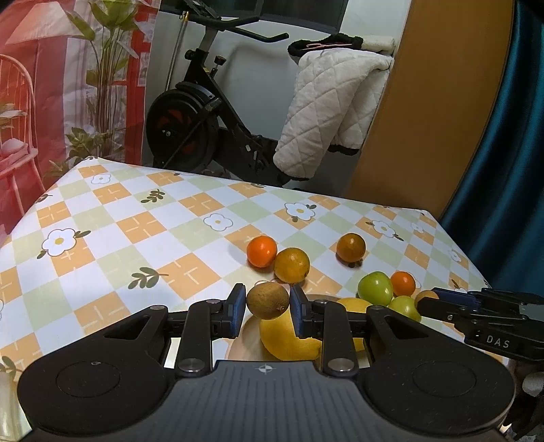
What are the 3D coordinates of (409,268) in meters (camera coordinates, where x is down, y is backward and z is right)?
(0.067, -0.391, 0.250)

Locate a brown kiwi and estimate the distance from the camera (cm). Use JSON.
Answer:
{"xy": [268, 300], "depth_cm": 14.1}

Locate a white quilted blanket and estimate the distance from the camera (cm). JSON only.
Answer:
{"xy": [333, 109], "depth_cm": 72.1}

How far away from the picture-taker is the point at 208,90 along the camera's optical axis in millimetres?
1032

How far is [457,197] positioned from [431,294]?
1.873ft

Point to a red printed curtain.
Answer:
(51, 85)

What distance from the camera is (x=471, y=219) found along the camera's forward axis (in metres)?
0.551

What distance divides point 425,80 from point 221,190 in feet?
1.929

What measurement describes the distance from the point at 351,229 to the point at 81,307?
432mm

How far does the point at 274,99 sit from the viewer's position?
1215 millimetres

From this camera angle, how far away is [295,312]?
12.1 cm

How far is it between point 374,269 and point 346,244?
0.072 meters

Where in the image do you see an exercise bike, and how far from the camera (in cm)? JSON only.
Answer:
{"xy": [204, 112], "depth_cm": 104.9}

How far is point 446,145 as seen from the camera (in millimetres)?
542

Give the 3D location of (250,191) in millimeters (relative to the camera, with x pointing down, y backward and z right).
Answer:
(-72, -470, -31)

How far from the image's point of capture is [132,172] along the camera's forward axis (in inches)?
17.13

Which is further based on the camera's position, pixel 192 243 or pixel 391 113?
pixel 391 113

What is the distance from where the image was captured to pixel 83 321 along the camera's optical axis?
0.195 m

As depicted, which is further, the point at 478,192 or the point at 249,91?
the point at 249,91

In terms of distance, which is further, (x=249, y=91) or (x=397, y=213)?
(x=249, y=91)

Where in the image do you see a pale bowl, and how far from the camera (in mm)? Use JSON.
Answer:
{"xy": [243, 343], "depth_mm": 210}

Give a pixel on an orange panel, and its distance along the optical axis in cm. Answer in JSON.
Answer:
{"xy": [425, 102], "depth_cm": 51.0}

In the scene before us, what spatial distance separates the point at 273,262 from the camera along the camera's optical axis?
12.04 inches
